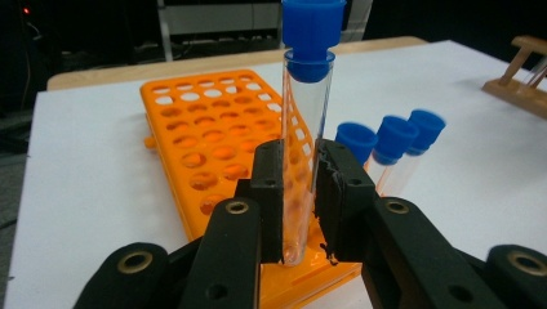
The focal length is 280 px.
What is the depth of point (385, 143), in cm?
12.4
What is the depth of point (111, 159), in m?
0.261
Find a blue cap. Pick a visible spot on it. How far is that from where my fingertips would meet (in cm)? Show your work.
Where the fingertips would meet: at (297, 173), depth ≈ 11.4 cm
Blue cap: at (356, 137), depth ≈ 9.9 cm
Forward = object depth − fingertip depth = 9.9 − 11.4 = -1.5 cm
Right of the fingertips ≈ 2.0 cm
Down from the fingertips ≈ -1.4 cm
Straight-line distance = √(forward² + right² + down²) = √((-1.5)² + 2.0² + (-1.4)²) = 2.9 cm
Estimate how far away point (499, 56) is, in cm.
100.1
